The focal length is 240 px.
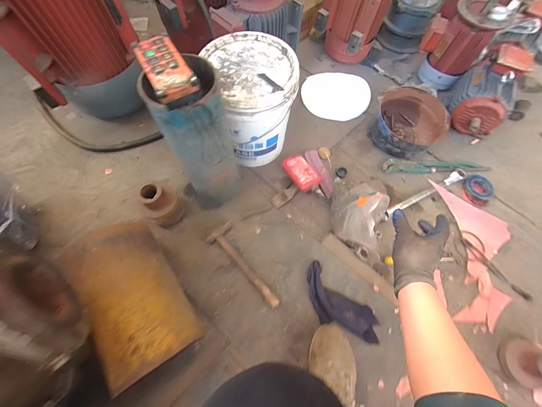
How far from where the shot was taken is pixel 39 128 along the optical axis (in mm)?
949

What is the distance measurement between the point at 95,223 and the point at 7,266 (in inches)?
19.87

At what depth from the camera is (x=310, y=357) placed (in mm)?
639

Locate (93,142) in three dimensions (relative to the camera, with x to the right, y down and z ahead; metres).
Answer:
(-0.675, -0.232, 0.934)

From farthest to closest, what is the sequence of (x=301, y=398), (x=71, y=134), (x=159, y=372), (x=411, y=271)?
(x=71, y=134), (x=159, y=372), (x=411, y=271), (x=301, y=398)

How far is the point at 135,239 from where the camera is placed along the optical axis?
2.032ft

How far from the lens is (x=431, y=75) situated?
3.385 feet

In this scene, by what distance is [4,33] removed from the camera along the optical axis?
0.630 meters

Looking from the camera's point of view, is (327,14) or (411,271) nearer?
(411,271)

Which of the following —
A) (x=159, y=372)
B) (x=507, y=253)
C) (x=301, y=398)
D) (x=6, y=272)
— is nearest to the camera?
(x=301, y=398)

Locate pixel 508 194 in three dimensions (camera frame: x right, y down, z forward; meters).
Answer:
(0.867, -0.032, 0.891)

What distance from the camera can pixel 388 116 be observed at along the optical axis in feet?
3.214

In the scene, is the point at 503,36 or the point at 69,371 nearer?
the point at 69,371

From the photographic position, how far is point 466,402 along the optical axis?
290mm

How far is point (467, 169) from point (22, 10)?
4.640 ft

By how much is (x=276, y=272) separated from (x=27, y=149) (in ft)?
3.368

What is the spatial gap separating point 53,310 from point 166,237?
43.4 centimetres

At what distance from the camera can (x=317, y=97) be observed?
1021 millimetres

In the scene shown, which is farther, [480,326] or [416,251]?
[480,326]

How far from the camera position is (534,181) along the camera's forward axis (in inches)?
36.24

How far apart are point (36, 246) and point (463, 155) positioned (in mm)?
1525

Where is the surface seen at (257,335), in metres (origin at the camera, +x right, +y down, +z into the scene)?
(-0.037, 0.370, 0.684)

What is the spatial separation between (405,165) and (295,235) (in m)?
0.487
